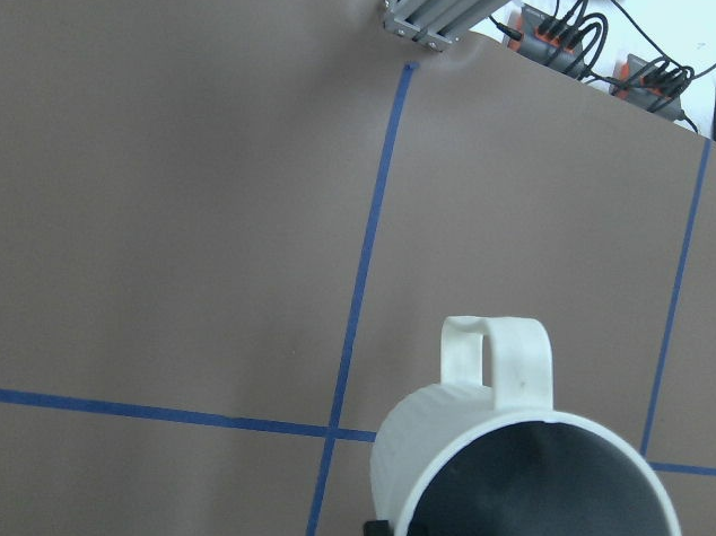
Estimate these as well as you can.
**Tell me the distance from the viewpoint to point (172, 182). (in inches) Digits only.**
17.0

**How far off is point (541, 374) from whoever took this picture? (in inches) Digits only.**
7.3

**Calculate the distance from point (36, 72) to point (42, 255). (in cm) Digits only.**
13.8

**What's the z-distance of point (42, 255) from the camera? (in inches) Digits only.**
15.8

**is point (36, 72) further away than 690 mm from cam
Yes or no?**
No

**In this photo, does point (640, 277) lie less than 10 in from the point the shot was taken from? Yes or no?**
No

